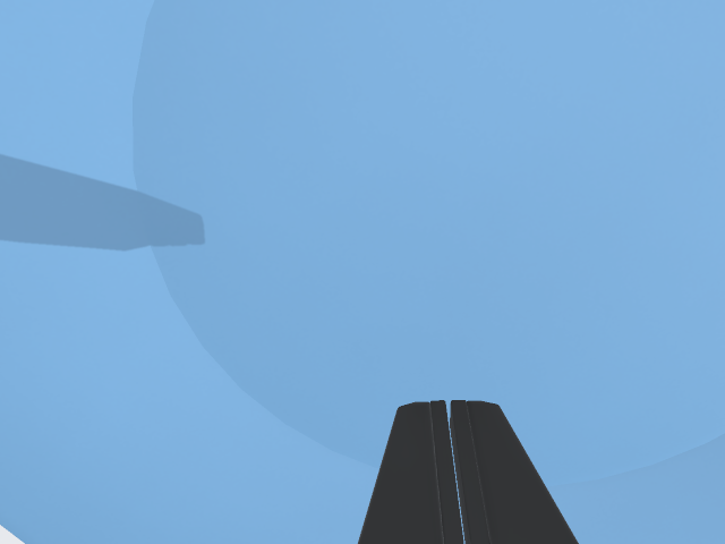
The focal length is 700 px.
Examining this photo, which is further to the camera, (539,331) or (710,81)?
(539,331)

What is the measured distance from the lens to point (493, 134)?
0.363 ft

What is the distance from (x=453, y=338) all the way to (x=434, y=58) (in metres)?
0.052

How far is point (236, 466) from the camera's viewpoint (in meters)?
0.143

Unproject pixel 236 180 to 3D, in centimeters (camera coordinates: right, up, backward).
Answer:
(-2.1, 1.5, -11.6)

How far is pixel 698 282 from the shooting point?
0.124 metres

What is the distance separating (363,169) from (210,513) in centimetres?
8.0

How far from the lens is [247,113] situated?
11.0 cm

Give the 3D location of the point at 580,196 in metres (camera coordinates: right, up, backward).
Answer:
(0.037, 0.013, -0.116)

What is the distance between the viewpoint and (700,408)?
0.139 metres

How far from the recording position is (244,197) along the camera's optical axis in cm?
11.7

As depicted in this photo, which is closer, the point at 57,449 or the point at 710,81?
the point at 710,81

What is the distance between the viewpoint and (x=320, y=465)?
14.7 centimetres

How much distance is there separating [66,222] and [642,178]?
95 mm

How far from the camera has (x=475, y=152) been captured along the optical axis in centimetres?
11.2

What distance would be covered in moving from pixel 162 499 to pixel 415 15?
10.4 centimetres
